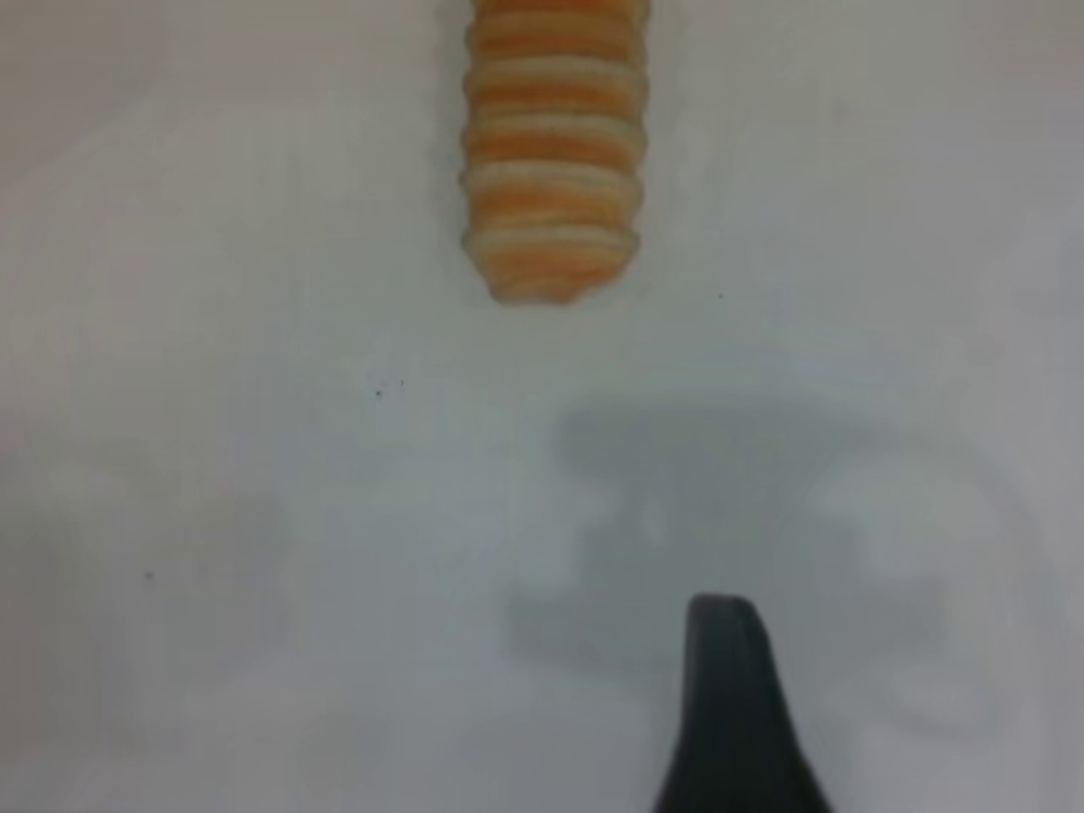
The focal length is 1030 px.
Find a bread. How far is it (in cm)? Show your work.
Location: (558, 143)
Opposite edges: (464, 149), (645, 152)
Span in the image = √((645 − 464)² + (152 − 149)²) = 181 px
Real span ≈ 6.2 cm
Distance from the camera = focal length × real span / span in the image = 1030 × 6.2 / 181 = 35.3 cm
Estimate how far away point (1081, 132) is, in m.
0.385
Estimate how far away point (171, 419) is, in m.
0.372
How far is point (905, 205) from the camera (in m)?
0.382
